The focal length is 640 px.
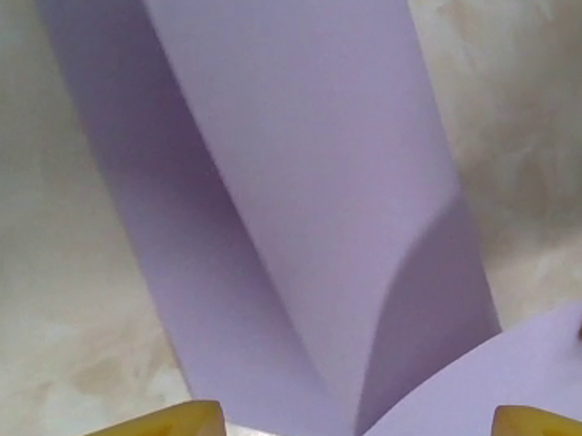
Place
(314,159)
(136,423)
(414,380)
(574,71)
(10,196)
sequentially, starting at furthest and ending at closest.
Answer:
(574,71) > (414,380) > (314,159) > (10,196) > (136,423)

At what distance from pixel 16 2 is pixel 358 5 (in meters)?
0.086

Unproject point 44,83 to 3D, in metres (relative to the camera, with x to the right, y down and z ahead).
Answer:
(-0.047, -0.026, 0.126)

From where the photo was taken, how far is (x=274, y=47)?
15.5 centimetres

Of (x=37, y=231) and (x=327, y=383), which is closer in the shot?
(x=37, y=231)

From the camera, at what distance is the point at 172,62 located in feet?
0.453

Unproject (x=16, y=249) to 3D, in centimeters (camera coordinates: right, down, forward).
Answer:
(-5.1, 0.6, 12.5)

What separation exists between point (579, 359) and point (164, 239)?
11.5 cm

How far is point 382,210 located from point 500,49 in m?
0.077

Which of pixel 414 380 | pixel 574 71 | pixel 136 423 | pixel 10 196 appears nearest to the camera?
pixel 136 423

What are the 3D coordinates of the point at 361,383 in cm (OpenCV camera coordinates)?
(2.0, 4.6, 17.8)

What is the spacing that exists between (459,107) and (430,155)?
0.071ft

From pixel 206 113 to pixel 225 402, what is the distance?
0.068 m

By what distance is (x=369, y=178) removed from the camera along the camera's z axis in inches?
6.89

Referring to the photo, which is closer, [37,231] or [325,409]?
[37,231]

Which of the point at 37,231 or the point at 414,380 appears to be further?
the point at 414,380

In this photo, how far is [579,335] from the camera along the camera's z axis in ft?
0.535

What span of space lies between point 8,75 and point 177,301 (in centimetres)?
5.7

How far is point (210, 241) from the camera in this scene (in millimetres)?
149

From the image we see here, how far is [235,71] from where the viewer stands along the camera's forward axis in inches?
5.88

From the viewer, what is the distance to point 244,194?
0.151 meters

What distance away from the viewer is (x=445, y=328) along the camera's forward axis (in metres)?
0.199

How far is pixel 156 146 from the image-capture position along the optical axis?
5.50 inches
